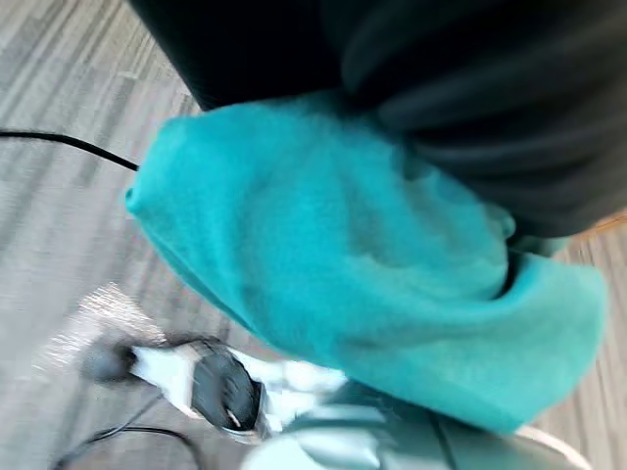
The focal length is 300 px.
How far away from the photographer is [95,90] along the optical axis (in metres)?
0.82

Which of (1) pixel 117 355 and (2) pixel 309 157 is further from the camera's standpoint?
(1) pixel 117 355

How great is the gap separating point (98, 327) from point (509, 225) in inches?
30.38

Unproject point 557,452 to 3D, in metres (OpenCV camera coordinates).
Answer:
(0.092, 0.082, 0.115)

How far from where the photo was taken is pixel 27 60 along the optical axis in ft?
2.54

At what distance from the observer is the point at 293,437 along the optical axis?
119 mm

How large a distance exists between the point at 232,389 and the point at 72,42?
42.41 inches

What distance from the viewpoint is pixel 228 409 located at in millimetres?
358

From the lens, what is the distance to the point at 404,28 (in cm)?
5.6

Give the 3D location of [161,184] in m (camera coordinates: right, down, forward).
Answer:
(-0.040, -0.015, 0.074)

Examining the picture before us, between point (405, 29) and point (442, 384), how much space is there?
8.2cm

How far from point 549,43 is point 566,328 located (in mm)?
74

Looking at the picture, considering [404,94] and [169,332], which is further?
[169,332]

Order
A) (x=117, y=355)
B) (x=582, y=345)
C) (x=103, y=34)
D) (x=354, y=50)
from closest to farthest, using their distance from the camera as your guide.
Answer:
(x=354, y=50), (x=582, y=345), (x=117, y=355), (x=103, y=34)

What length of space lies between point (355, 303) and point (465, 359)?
36 mm

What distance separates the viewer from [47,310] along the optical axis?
60.5 cm

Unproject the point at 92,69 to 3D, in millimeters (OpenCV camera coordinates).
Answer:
(-647, -495, 835)

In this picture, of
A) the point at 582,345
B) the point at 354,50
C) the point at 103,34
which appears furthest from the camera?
the point at 103,34

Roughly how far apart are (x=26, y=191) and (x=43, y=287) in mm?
232

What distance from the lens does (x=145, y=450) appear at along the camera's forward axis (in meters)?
0.58

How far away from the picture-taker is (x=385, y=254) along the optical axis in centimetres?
7.4

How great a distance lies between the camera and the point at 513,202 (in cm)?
7.5

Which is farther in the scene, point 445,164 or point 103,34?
point 103,34
